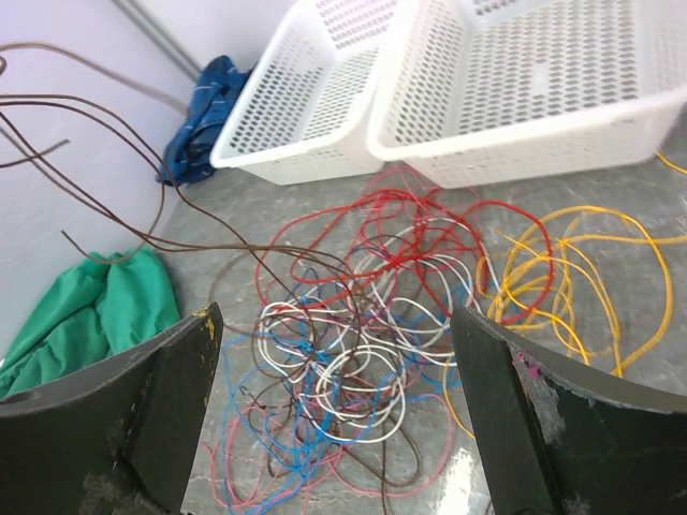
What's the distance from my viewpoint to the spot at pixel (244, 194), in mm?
691 mm.
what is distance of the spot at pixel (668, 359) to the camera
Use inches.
11.1 in.
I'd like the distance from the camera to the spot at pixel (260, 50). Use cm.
81.7 cm.
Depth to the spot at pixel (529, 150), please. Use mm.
336 mm.
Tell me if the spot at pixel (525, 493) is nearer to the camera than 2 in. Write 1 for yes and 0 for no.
0
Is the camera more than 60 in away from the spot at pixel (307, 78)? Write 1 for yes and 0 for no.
0
